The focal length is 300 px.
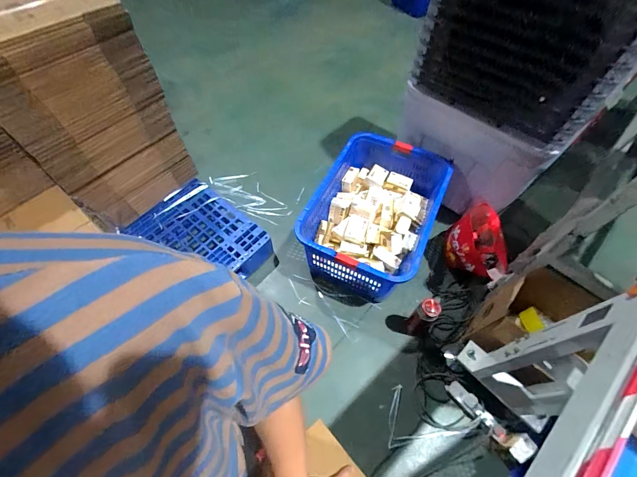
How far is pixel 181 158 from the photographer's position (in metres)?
1.38

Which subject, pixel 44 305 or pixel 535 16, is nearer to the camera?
pixel 44 305

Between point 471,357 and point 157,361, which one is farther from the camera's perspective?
point 471,357

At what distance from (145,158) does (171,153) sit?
0.358ft

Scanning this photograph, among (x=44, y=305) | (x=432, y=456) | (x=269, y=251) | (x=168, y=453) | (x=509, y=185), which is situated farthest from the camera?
(x=269, y=251)

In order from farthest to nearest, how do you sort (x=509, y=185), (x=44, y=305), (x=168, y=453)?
(x=509, y=185)
(x=168, y=453)
(x=44, y=305)

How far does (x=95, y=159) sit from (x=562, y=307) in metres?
1.74

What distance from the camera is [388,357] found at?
50.59 inches

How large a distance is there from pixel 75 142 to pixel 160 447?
1184 mm

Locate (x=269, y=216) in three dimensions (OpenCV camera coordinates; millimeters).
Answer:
(-273, -125, 1671)

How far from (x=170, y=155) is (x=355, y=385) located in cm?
127.9

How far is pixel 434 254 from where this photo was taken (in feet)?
5.05

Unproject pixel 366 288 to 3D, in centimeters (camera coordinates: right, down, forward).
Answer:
(21.2, 22.2, 132.1)

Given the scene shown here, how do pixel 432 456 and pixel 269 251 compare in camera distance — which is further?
pixel 269 251

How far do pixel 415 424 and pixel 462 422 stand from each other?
0.17 metres

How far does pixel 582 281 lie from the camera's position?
0.94 metres

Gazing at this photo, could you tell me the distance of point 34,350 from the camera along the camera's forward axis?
13.1 centimetres

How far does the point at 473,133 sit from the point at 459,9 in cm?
47.3

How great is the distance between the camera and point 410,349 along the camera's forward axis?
1295 millimetres

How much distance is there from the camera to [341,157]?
138.7 cm

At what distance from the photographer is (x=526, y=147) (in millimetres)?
1138

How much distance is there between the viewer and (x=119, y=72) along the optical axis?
0.95 metres

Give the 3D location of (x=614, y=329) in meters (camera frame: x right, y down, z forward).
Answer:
(0.564, 0.173, 0.572)
